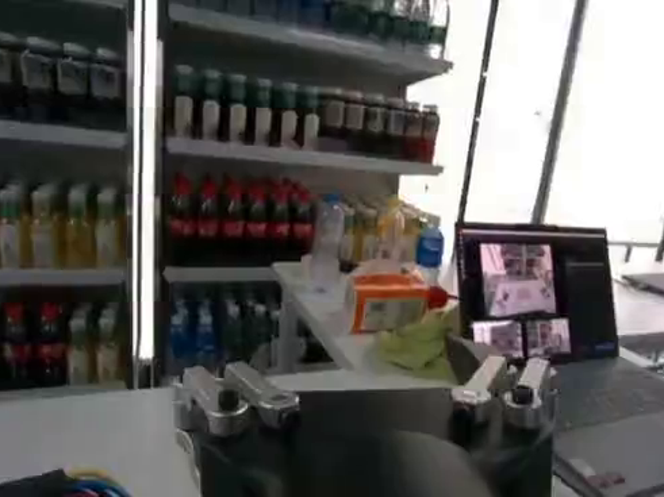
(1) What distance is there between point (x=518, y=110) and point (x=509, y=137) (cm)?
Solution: It's about 14.4 cm.
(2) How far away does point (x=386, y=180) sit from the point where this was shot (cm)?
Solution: It's roughly 183.3 cm from the lens.
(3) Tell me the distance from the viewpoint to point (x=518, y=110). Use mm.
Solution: Maybe 2298 mm.
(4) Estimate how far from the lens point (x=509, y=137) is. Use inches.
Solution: 91.2 in from the camera.
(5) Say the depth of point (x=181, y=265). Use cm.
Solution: Approximately 129.0 cm.
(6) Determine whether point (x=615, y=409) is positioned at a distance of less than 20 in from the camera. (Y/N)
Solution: N.
